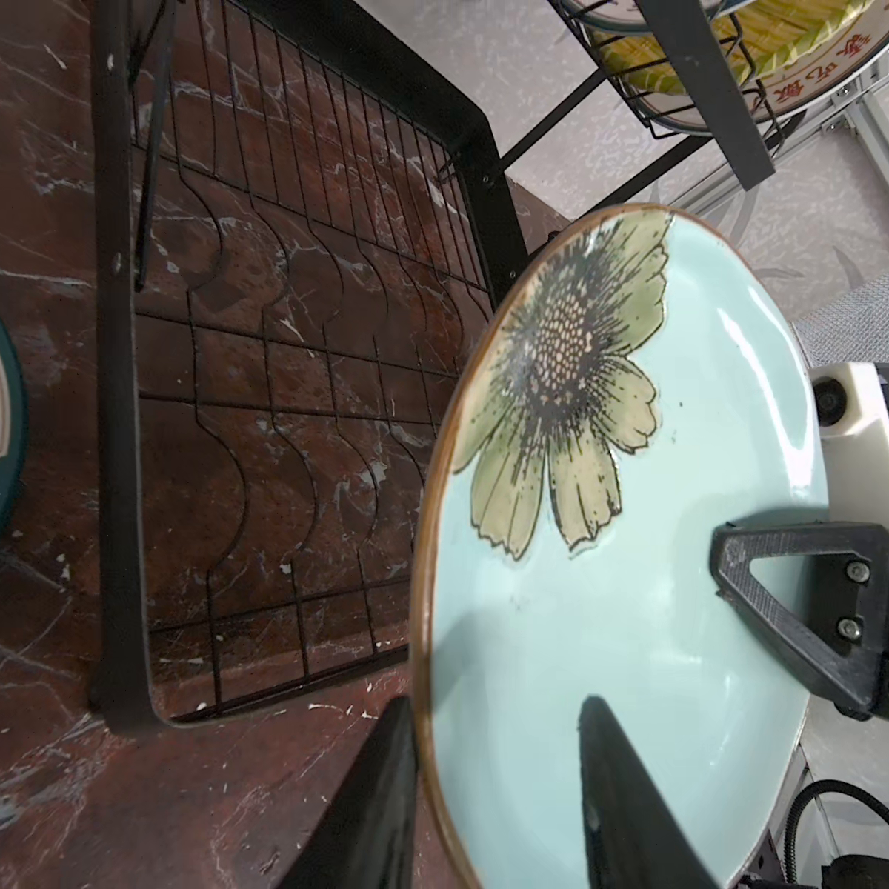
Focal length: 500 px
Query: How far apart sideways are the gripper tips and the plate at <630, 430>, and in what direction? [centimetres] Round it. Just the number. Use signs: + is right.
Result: +4
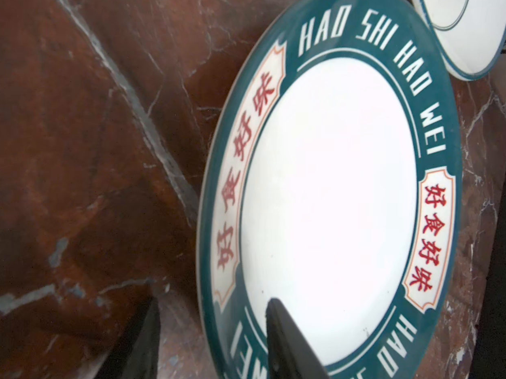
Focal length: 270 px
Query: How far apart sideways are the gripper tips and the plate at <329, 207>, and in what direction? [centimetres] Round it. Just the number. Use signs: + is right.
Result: +6
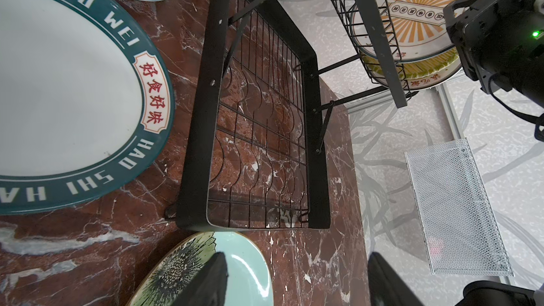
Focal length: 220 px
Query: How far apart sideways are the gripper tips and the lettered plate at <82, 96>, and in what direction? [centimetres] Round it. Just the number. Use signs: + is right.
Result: -20
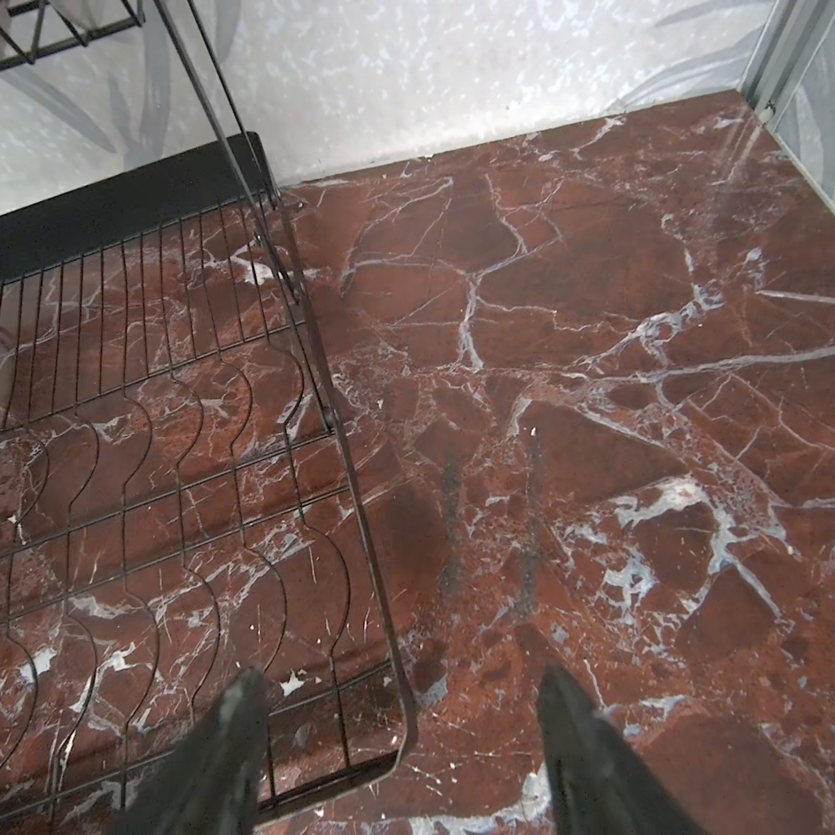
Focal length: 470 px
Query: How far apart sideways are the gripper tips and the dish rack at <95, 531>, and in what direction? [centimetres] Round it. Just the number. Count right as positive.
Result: -20
